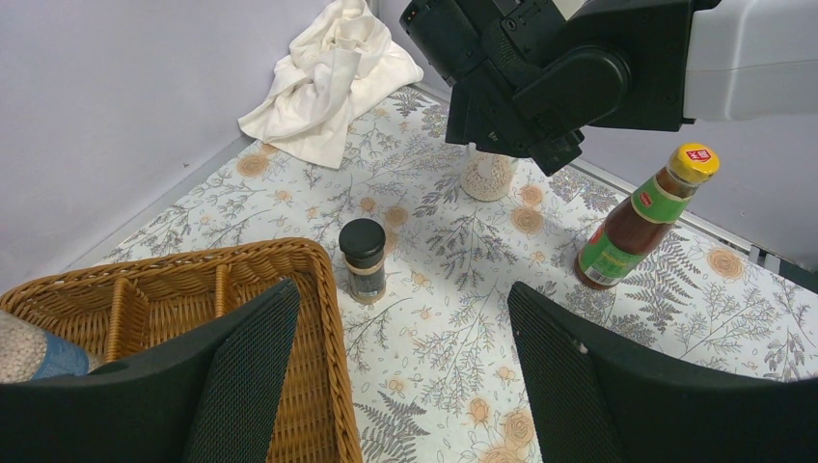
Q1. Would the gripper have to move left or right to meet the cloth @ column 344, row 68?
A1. left

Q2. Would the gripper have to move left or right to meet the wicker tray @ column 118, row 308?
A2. left

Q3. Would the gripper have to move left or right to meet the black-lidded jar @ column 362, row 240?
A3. left

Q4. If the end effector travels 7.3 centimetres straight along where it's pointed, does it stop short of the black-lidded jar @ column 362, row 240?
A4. yes

